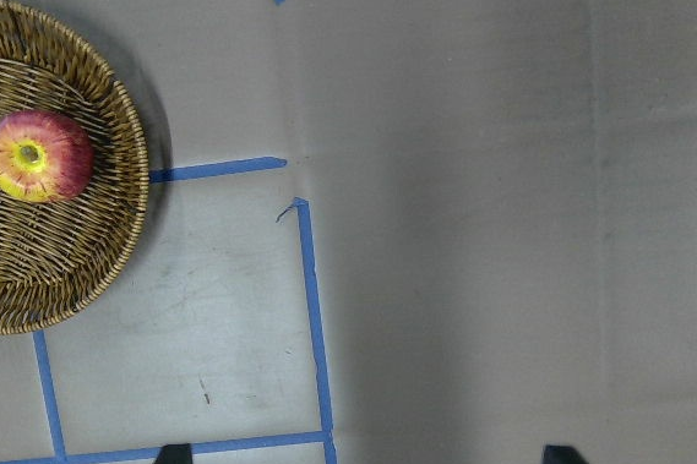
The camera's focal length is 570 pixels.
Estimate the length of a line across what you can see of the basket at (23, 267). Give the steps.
Physical size ≈ 24.0 cm
Edges: (30, 7), (30, 331)
Size in pixels = 331 - 7 = 324 px
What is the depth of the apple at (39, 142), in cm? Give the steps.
Physical size ≈ 6.3 cm
Edges: (39, 110), (39, 201)
Size in pixels = 201 - 110 = 91 px
Distance from the camera = focal length * physical size / size in pixels = 570 * 6.3 / 91 = 39.5 cm
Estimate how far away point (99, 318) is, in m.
0.482
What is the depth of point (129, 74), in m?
0.450
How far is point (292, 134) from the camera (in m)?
0.454
